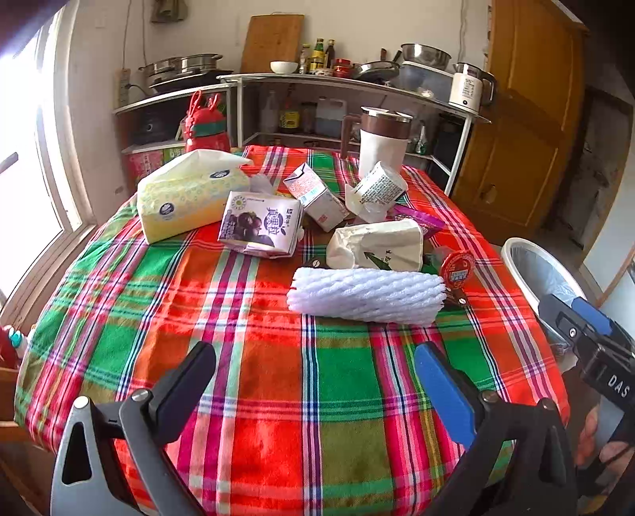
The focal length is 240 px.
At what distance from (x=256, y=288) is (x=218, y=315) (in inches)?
1.64

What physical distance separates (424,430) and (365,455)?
0.044 meters

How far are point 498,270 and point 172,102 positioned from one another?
4.673 feet

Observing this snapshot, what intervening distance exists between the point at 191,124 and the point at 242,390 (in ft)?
1.170

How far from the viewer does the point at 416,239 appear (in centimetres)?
21.9

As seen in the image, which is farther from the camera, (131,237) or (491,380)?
(131,237)

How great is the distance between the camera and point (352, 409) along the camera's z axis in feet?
0.453

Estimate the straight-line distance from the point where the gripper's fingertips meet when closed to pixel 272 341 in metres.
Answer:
0.052

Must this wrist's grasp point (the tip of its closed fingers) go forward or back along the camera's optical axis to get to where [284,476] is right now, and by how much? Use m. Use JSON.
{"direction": "back", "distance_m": 0.028}

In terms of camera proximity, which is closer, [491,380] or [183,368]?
[183,368]

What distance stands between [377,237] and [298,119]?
1180 mm

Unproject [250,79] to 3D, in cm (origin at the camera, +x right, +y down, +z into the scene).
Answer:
(-26.0, -79.3, 74.2)

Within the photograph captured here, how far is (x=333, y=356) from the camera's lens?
0.547 feet

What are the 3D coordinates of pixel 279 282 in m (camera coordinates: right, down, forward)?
(-0.031, 0.009, 0.214)

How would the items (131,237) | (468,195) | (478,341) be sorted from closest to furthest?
(478,341), (131,237), (468,195)

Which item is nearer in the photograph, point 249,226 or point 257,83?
point 249,226

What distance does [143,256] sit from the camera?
221 mm

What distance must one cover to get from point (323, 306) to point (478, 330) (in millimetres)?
153

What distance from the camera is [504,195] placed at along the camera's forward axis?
41.82 inches

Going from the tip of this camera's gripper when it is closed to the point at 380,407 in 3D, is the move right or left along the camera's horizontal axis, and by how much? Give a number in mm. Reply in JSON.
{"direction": "right", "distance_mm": 43}

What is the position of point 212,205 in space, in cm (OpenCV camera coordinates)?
(-11.5, -7.6, 25.1)

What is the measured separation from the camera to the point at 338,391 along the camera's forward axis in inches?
5.77

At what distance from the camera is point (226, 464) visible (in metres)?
0.103

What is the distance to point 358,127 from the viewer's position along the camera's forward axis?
110.7cm

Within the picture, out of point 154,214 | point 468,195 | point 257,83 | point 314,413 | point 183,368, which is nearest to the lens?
point 183,368

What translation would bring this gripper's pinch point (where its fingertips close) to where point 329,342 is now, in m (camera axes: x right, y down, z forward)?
(0.012, 0.017, 0.045)

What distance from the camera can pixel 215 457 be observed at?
105 mm
